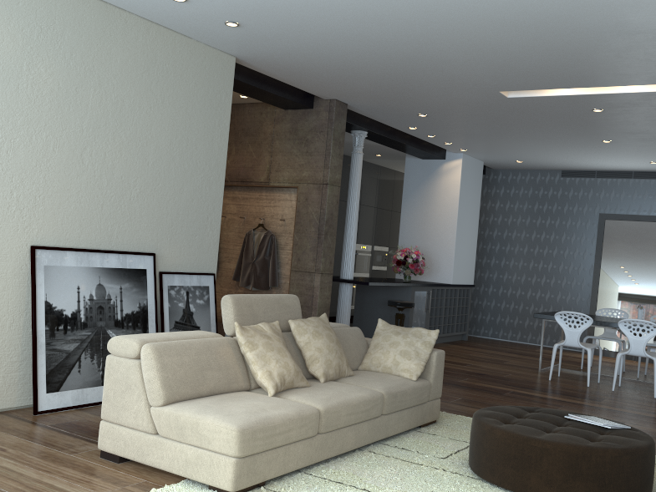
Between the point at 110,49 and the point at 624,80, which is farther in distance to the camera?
the point at 624,80

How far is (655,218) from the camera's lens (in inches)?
463

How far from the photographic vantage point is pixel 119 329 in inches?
224

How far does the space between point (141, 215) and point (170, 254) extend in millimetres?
483

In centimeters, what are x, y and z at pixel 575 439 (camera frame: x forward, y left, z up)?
(412, -136, -107)

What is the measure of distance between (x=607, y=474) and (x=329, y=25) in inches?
144

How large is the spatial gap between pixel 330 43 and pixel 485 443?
3.47 m

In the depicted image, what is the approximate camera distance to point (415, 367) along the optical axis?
5537mm

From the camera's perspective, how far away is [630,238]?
39.2 ft

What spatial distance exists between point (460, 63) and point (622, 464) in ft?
12.0

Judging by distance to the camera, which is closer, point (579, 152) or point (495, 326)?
point (579, 152)

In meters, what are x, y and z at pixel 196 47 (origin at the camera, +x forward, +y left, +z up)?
(6.37, 1.14, 1.72)

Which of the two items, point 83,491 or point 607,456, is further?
point 607,456

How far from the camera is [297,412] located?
4.13 m

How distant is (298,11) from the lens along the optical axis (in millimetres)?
5360

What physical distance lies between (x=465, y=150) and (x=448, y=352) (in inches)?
122

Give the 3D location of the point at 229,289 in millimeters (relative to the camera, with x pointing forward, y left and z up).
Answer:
(9123, 1216, -535)

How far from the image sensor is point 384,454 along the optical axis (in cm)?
474

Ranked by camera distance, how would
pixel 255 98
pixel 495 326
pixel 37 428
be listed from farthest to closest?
pixel 495 326, pixel 255 98, pixel 37 428

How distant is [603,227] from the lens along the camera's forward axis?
12.2 metres

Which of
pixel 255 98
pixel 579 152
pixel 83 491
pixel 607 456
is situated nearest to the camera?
pixel 83 491

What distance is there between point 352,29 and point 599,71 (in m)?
2.21

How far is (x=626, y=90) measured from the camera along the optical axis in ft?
22.8
